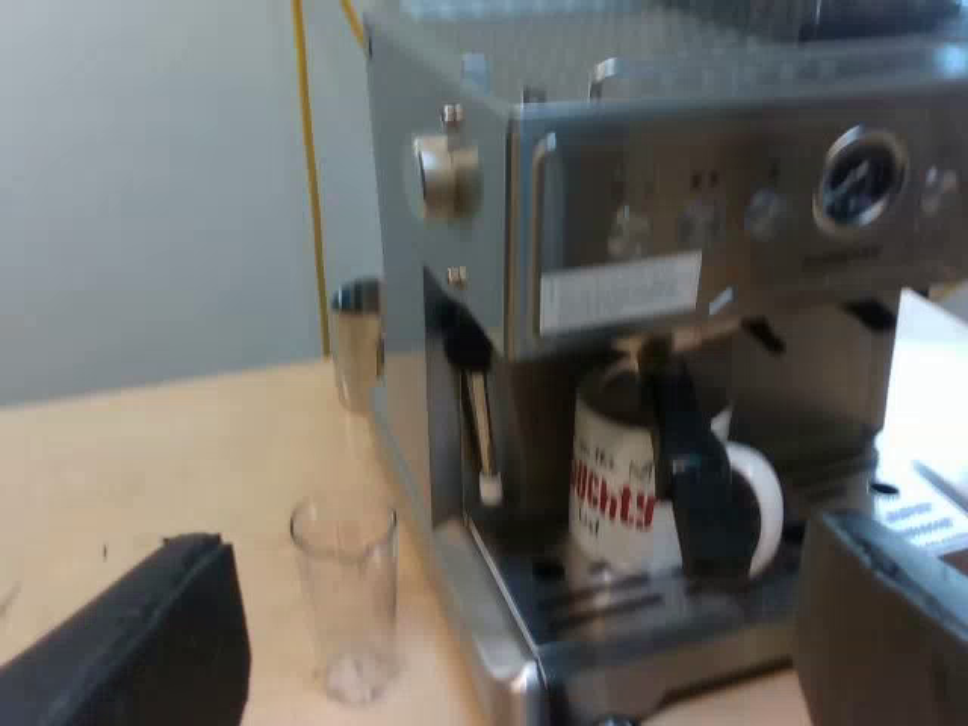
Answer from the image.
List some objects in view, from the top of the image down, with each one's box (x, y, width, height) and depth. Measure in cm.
1. silver espresso machine: [368, 0, 600, 726], 35.9 cm
2. stainless steel cup: [330, 278, 53, 135], 68.9 cm
3. white mug: [569, 361, 214, 217], 47.8 cm
4. clear drinking glass: [290, 496, 108, 209], 43.0 cm

